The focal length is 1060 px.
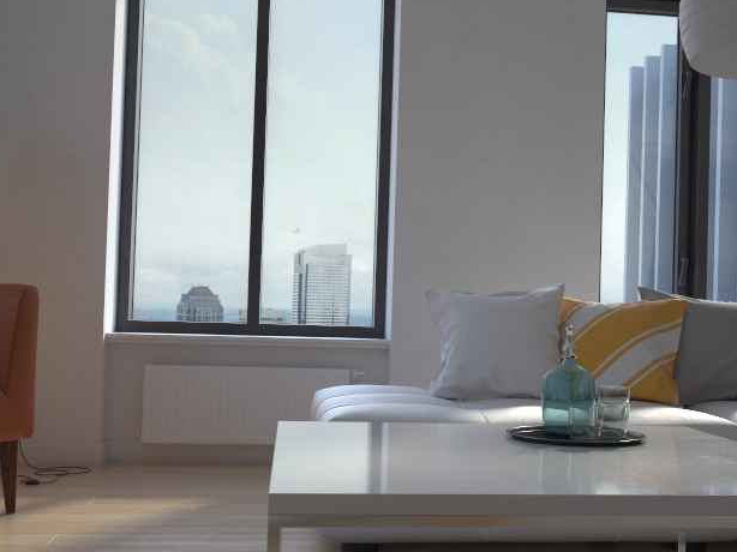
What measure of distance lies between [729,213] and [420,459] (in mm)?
4038

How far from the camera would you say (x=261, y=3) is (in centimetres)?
534

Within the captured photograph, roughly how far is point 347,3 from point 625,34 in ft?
4.87

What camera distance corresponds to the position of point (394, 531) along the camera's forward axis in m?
3.14

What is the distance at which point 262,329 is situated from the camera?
5.29 metres

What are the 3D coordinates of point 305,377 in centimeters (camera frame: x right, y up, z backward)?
(-29, -47, -500)

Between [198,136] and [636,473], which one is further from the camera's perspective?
[198,136]

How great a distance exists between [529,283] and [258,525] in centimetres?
198

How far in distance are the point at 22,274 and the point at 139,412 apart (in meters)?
0.82

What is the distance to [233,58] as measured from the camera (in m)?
5.45

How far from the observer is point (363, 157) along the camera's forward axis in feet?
18.0

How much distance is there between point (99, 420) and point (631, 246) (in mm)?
2808

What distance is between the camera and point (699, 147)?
216 inches

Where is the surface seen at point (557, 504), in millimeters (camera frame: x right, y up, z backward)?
(303, -367, -1688)

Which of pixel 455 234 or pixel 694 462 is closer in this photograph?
pixel 694 462

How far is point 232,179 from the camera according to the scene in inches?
214

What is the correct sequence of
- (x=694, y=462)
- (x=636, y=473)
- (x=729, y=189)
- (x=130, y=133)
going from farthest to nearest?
1. (x=729, y=189)
2. (x=130, y=133)
3. (x=694, y=462)
4. (x=636, y=473)

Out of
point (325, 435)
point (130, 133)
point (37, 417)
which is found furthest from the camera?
point (130, 133)

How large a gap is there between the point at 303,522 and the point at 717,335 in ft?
8.78

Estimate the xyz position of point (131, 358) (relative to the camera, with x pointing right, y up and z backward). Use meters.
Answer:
(-1.10, -0.38, -5.05)

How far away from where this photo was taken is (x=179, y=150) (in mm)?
5414

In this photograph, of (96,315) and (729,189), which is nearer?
(96,315)

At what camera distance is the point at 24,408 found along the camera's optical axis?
3773 millimetres
